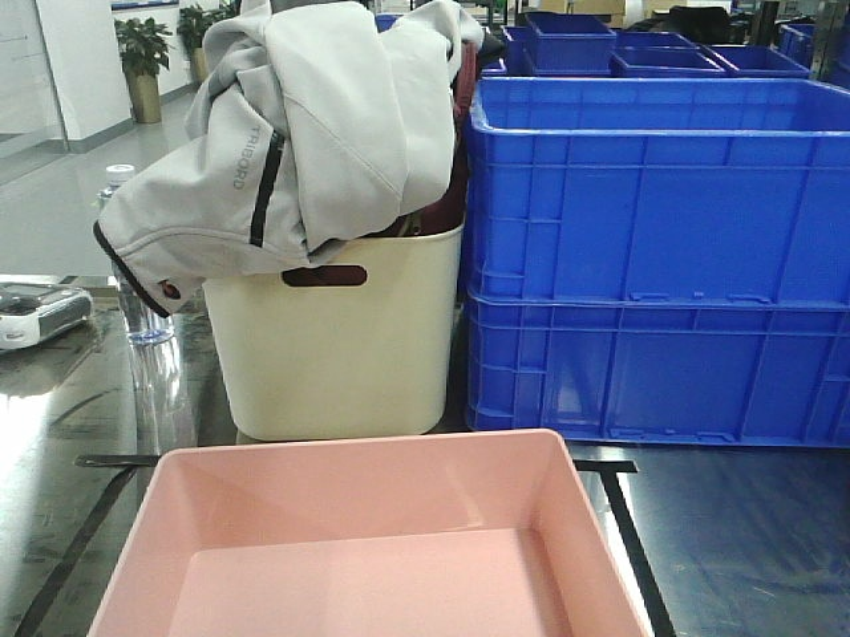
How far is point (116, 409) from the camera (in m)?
0.751
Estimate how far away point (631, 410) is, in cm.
67.7
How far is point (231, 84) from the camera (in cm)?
49.3
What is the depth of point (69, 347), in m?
0.871
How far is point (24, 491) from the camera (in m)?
0.624
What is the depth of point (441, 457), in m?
0.542
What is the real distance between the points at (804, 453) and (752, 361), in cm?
12.3
